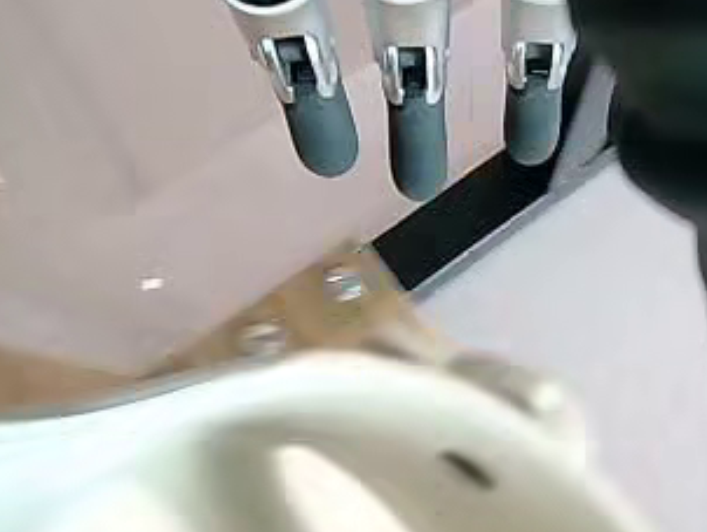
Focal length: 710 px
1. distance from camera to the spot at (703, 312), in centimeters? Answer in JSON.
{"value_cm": 22.1}
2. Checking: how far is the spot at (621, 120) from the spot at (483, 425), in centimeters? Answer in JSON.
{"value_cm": 5.1}
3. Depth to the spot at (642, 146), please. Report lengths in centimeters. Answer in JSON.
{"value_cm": 6.0}
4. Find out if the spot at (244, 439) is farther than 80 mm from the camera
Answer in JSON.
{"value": true}
